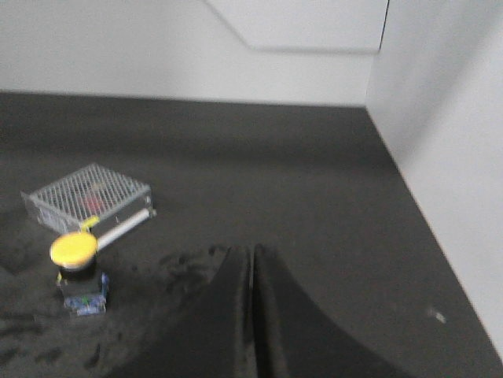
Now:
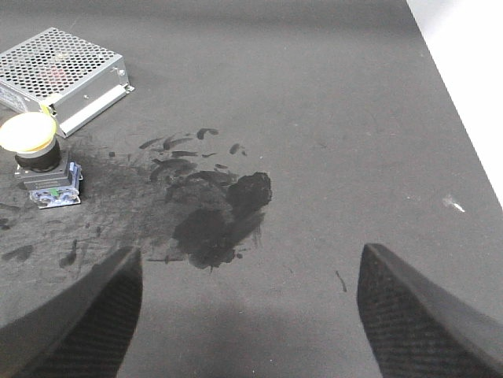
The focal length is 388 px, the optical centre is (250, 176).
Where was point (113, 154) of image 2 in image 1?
[136, 268]
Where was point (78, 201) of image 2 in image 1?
[104, 309]
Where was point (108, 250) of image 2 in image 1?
[127, 353]
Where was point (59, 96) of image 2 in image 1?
[96, 219]
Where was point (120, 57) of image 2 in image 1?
[148, 187]
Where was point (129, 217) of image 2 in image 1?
[147, 324]
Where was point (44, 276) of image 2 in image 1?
[69, 377]
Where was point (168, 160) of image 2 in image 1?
[183, 274]
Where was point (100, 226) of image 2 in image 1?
[121, 332]
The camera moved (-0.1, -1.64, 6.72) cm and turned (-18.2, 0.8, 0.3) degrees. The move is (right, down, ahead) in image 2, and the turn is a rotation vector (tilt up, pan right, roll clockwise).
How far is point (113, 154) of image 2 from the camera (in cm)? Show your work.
In image 1: (136, 268)
Lens distortion: small
Without the rotation = (136, 268) rotated by (18.2, -0.8, -0.3) degrees = (133, 144)
Disparity in x = 133 - 113 = 20 px
Pixels from centre = 133 - 250 = -117 px
Depth = (focal length × move right - pixels from centre × move ahead) / disparity = (388 × (-0.1) - (-117) × 6.72) / 20 = (-38.8 - (-786.24)) / 20 = 747.44 / 20 = 37.4 cm
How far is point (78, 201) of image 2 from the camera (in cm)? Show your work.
In image 1: (104, 309)
Lens distortion: small
Without the rotation = (104, 309) rotated by (18.2, -0.8, -0.3) degrees = (106, 182)
Disparity in x = 106 - 78 = 28 px
Pixels from centre = 106 - 250 = -144 px
Depth = (focal length × move right - pixels from centre × move ahead) / disparity = (388 × (-0.1) - (-144) × 6.72) / 28 = (-38.8 - (-967.68)) / 28 = 928.88 / 28 = 33.2 cm
